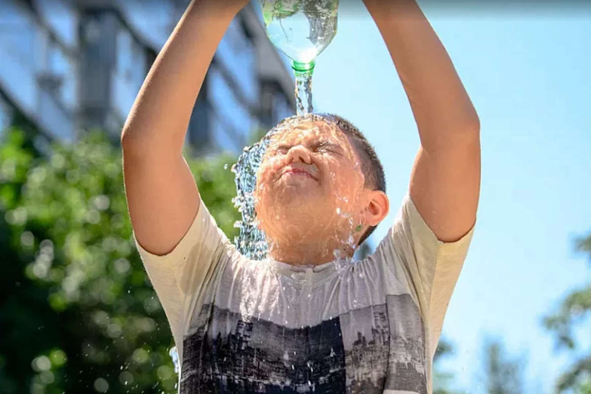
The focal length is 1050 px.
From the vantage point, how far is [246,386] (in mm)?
2596

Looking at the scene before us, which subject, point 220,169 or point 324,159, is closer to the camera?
point 324,159

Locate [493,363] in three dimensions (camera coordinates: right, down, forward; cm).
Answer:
(571, 480, 3033)

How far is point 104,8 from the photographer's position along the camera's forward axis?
23.2 m

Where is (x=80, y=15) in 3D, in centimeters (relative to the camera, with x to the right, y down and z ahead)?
(-483, -407, 2355)

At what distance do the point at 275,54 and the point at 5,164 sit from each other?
2460 centimetres

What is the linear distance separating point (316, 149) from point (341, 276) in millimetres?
371

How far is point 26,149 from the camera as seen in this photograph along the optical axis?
1518 centimetres

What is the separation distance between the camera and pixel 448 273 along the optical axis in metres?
2.80

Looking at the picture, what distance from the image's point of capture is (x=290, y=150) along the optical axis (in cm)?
292

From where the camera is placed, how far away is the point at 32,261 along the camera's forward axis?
10.9 metres

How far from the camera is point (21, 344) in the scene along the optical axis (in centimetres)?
1012

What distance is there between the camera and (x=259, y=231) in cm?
325

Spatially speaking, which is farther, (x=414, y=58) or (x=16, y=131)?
(x=16, y=131)

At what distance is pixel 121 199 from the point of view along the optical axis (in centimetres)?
1209

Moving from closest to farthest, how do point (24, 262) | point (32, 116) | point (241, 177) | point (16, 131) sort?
point (241, 177)
point (24, 262)
point (16, 131)
point (32, 116)

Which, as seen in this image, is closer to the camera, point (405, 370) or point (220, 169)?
point (405, 370)

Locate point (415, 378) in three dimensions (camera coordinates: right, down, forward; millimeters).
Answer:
(301, 454, 2621)

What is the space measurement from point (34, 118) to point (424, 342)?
733 inches

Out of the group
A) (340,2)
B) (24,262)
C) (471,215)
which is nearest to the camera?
(340,2)

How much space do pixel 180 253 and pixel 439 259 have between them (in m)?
0.69

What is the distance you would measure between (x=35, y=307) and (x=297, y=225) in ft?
27.4

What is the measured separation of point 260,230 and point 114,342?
7.51 meters
